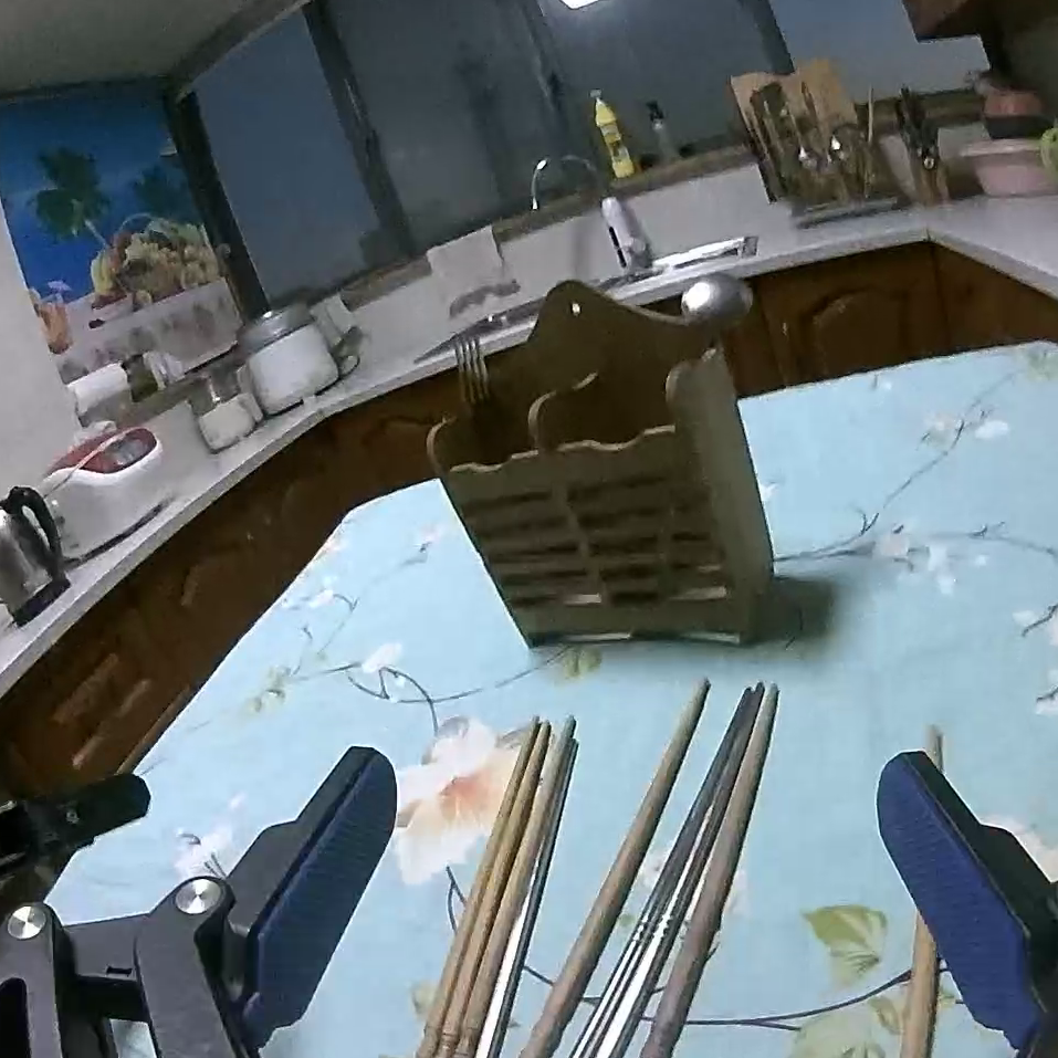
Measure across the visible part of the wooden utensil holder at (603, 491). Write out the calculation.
Real size ≈ 18.7 cm
Edge pixels: (549, 294), (634, 634)
Size in the image = √((634 − 549)² + (634 − 294)²) = 350 px
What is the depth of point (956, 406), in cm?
48.0
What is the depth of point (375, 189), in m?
1.880
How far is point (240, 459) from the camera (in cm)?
137.6
